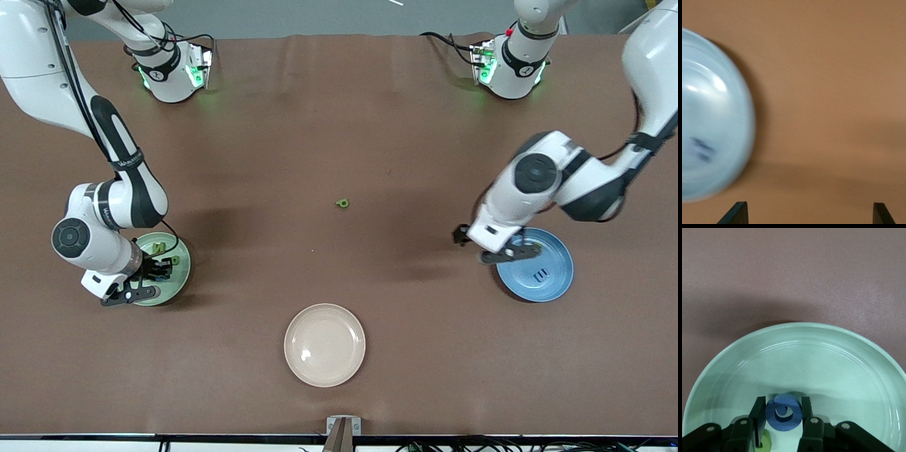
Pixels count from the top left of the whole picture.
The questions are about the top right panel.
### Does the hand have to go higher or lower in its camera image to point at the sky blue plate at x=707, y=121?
Up, as the camera sees it.

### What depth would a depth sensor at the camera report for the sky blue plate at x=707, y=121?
Looks like 25.8 centimetres.

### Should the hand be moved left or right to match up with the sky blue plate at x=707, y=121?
For the sky blue plate at x=707, y=121, it's left.

